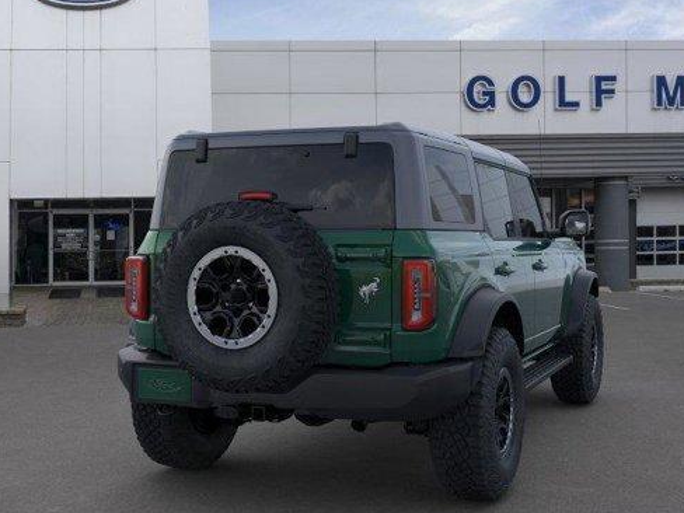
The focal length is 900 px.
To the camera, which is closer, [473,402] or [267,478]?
[473,402]

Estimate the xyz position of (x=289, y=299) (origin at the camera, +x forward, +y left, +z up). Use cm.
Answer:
(426, 25, -20)

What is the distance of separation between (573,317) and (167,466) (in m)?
3.40

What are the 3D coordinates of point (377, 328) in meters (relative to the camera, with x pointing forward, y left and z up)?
(4.48, -0.18, -0.36)

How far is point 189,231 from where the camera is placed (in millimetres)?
4524

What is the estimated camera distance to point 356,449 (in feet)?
20.3

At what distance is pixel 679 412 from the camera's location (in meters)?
7.32

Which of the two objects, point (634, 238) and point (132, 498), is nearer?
point (132, 498)

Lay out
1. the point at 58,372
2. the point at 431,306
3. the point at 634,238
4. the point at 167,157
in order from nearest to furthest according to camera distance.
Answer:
the point at 431,306 → the point at 167,157 → the point at 58,372 → the point at 634,238

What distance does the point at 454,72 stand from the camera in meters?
24.8

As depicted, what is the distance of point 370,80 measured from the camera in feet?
80.8

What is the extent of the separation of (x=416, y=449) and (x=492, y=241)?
1646mm

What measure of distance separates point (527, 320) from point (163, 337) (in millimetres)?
2456

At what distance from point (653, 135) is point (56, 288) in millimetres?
16930

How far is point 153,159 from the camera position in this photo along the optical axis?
2009 cm

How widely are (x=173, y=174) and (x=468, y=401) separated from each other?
211 cm

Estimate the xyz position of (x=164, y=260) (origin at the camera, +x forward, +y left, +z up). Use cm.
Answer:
(465, 91, -2)

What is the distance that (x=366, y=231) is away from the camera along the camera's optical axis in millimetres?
4563

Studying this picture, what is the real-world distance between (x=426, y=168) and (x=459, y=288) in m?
0.66

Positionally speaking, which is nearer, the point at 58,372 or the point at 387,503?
the point at 387,503

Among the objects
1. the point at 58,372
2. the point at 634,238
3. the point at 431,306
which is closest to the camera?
the point at 431,306

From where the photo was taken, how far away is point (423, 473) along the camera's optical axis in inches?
218

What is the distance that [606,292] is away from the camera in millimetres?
24460
